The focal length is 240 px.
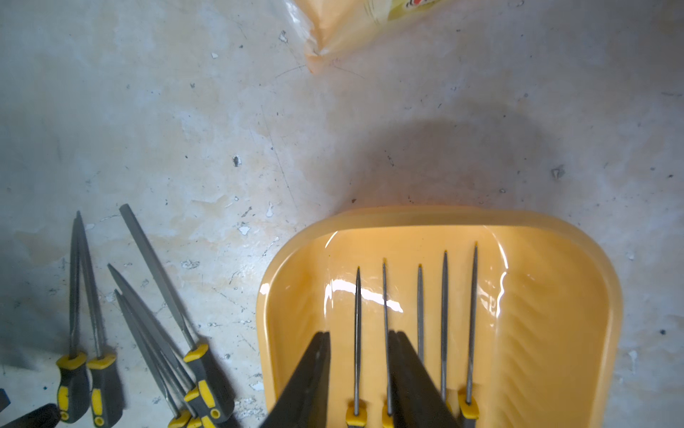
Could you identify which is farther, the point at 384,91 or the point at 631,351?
the point at 631,351

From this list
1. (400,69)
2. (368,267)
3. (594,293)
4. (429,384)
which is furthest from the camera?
(368,267)

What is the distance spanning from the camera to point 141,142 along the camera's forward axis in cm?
16.8

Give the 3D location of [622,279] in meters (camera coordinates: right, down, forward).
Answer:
(0.190, 0.046, 0.168)

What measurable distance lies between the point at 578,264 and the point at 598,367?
4.5 centimetres

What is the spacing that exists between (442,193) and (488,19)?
0.326 feet

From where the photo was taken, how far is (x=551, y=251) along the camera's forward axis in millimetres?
132

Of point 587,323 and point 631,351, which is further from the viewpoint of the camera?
point 631,351

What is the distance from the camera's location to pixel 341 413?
19.9 centimetres

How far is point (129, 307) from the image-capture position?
196 millimetres

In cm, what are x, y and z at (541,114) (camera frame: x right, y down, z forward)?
(11.9, -5.5, 15.0)

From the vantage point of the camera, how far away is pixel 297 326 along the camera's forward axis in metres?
0.15

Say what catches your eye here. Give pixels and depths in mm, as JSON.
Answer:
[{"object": "yellowish tissue pack", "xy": [351, 25], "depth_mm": 113}]

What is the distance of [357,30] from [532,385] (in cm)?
22.2

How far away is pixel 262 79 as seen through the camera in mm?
155

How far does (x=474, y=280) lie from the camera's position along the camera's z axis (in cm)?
17.1

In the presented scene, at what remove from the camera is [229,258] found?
18.2cm

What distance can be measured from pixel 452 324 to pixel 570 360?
0.07m
